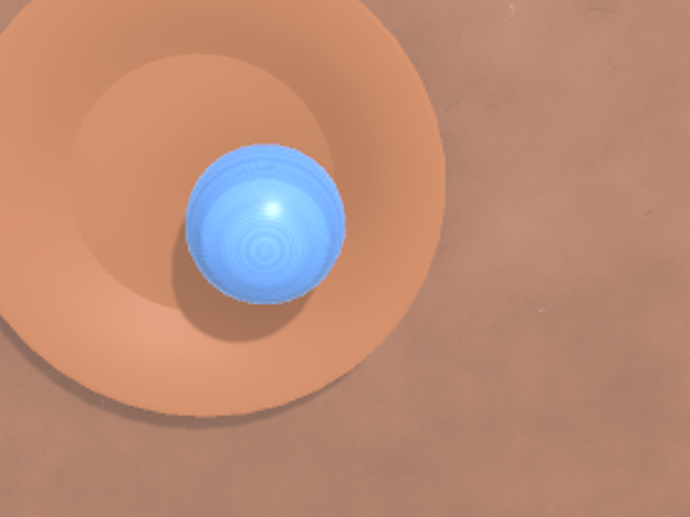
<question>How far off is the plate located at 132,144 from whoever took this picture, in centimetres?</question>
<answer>34.1</answer>
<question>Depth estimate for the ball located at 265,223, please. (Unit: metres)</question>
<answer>0.297</answer>
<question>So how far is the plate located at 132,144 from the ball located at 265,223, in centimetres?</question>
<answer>7.7</answer>
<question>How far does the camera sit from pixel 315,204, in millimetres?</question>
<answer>305</answer>
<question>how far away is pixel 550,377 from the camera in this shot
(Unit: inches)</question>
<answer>15.5</answer>
